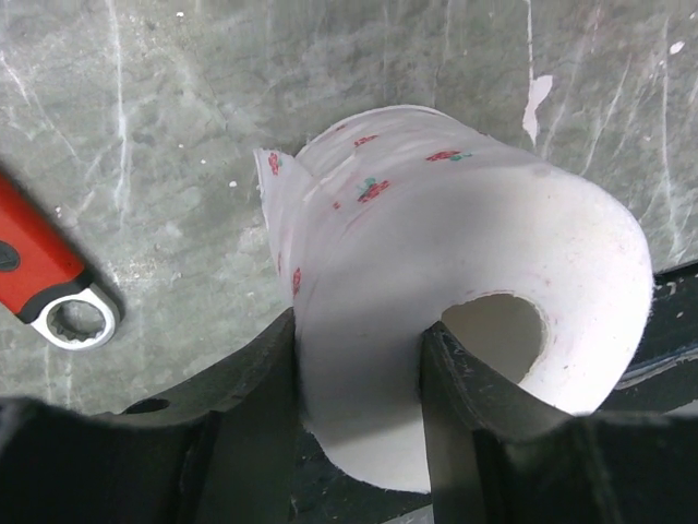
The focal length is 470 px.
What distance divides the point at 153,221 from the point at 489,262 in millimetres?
157

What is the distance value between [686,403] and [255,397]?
1.259ft

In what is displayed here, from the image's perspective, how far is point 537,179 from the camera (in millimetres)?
112

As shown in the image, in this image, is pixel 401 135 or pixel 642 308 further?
pixel 401 135

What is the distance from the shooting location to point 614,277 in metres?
0.128

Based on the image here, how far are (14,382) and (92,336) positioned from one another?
47mm

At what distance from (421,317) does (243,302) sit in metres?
0.138

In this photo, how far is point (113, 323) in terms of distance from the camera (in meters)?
0.221

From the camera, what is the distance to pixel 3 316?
0.718 ft

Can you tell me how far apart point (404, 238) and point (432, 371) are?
32 millimetres

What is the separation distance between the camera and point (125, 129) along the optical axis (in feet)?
0.652

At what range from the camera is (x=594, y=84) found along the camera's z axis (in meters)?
0.229

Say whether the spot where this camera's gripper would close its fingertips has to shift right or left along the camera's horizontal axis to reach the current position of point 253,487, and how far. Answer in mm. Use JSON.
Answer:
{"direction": "left", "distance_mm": 22}

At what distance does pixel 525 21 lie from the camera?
0.211m

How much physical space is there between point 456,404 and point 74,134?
189 mm

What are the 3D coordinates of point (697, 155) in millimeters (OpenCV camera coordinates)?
(204, -62, 258)

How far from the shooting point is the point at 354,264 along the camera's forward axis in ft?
0.374

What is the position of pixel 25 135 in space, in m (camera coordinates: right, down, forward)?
(-0.126, -0.049, 0.193)

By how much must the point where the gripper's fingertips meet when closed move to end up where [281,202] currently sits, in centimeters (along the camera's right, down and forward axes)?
(-3.3, -4.2, 4.4)

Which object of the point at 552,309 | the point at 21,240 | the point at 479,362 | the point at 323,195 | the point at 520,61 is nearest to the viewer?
the point at 479,362

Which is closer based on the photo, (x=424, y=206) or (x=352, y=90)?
(x=424, y=206)

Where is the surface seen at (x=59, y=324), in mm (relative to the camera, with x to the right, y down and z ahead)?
(-129, 28, 220)

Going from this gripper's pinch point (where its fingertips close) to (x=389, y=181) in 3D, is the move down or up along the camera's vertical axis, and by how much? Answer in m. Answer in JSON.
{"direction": "up", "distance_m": 0.039}

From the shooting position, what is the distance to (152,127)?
0.657ft

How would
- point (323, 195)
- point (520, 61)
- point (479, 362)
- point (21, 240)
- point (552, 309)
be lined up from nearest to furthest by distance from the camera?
point (479, 362) → point (552, 309) → point (323, 195) → point (21, 240) → point (520, 61)

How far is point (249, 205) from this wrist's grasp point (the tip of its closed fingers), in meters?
0.098

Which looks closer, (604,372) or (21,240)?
(604,372)
